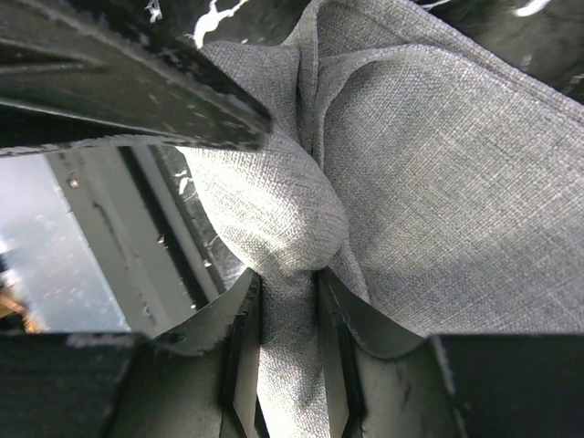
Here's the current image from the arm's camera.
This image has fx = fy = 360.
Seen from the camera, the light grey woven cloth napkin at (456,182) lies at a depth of 0.112 m.
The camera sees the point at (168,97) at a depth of 0.066 m.
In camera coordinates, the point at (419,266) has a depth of 0.129 m.
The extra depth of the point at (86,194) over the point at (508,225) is 0.175 m.
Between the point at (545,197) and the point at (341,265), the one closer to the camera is the point at (545,197).
